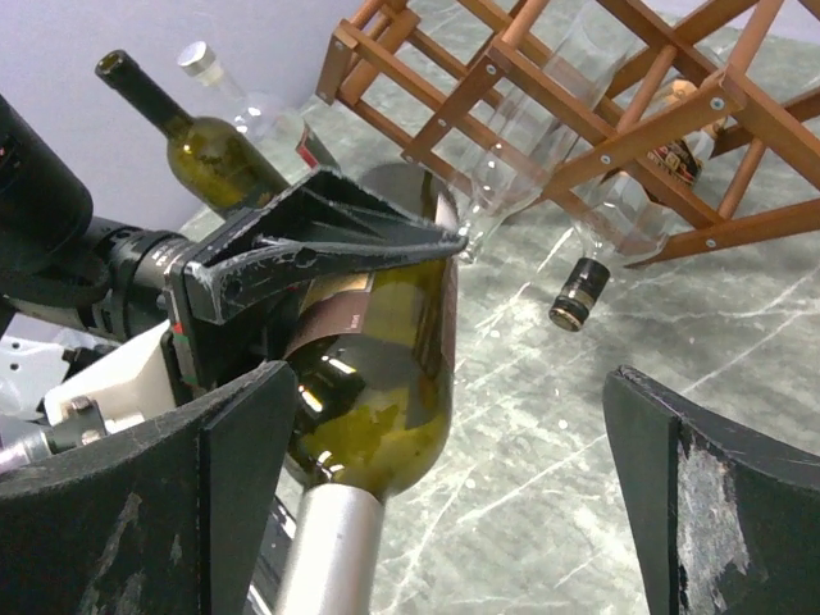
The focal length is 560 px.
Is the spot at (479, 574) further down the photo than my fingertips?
Yes.
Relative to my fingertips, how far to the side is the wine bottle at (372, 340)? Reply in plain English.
For the fingers to line up with the wine bottle at (372, 340), the hand should shift 1.3 in to the left.
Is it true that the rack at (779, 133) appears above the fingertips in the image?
Yes.
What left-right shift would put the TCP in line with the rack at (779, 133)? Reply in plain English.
The left/right gap between the gripper fingers and the rack at (779, 133) measures 7.0 in to the right.
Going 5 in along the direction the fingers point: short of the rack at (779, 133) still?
yes
